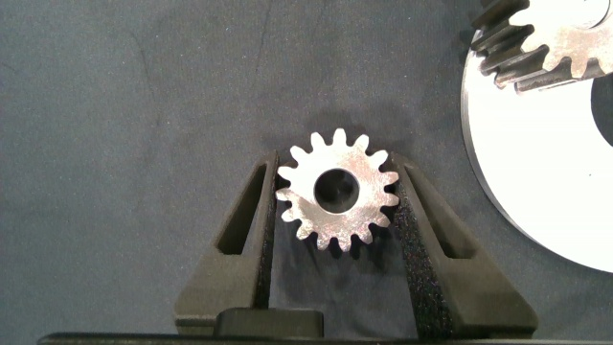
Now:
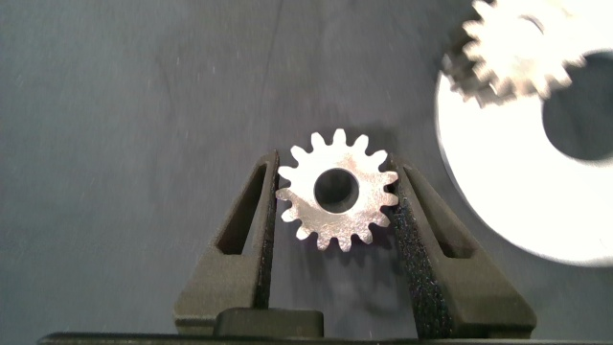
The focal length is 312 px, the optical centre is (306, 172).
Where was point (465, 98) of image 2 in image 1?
[500, 81]
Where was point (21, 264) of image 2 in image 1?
out of view
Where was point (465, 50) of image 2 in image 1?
[507, 18]
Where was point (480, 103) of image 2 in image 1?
[517, 89]
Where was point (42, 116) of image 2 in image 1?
[1, 100]
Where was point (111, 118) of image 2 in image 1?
[82, 103]
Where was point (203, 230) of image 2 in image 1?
[190, 232]
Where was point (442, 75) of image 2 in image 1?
[471, 53]
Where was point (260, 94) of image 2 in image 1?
[253, 75]
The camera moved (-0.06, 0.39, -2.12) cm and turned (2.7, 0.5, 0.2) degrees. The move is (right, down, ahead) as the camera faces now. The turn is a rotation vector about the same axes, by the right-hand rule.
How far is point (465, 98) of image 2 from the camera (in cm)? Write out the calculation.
Match in image 1: (500, 81)
Lens distortion: small
Without the rotation = (500, 81) rotated by (-2.7, -0.5, -0.2) degrees = (494, 97)
Disparity in x = 494 - 465 = 29 px
Pixels from centre = 494 - 306 = 188 px
Depth = (focal length * move right - pixels from centre * move ahead) / disparity = (312 * (-0.06) - 188 * (-2.12)) / 29 = (-18.72 - (-398.56)) / 29 = 379.84 / 29 = 13.1 cm
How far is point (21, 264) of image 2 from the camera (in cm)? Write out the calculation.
Match in image 1: out of view, so can't triangulate
Depth by eye ~ 16.5 cm
